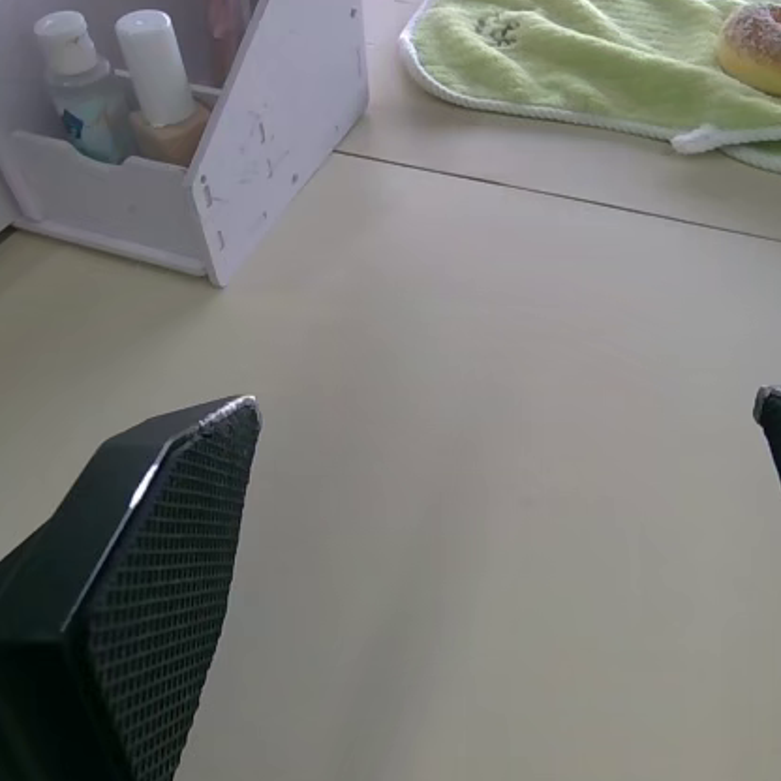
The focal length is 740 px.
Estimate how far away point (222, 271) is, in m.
0.367
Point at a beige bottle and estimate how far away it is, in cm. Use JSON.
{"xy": [169, 121], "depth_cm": 34.2}
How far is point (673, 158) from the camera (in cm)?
44.5
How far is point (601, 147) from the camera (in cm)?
45.3
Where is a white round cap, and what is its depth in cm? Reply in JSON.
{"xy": [145, 32], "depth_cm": 31.6}
